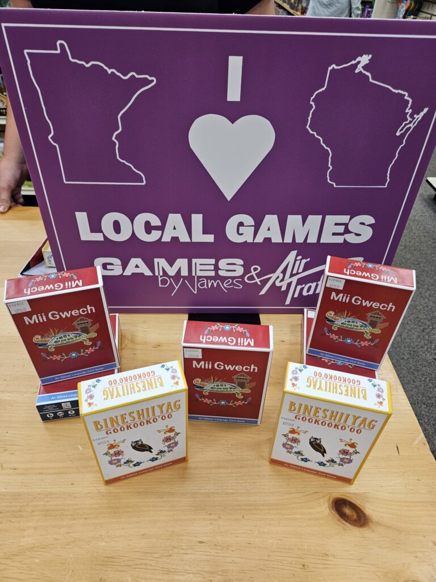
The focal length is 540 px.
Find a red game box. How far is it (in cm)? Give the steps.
Position in the image: (64, 322)
Edge pixels: (33, 277), (96, 372)
Size in pixels = sqrt((96 - 33)^2 + (372 - 277)^2) = 114 px
True size ≈ 11.7 cm
Distance = focal length * true size / size in pixels = 540 * 11.7 / 114 = 55.4 cm
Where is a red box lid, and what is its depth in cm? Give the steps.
Position in the image: (227, 336)
Edge pixels: (183, 333), (271, 338)
Size in pixels = sqrt((271 - 183)^2 + (338 - 333)^2) = 88 px
True size ≈ 8.9 cm
Distance = focal length * true size / size in pixels = 540 * 8.9 / 88 = 54.6 cm
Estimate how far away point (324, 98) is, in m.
0.535
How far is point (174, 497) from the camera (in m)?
0.521
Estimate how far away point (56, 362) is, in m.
0.574
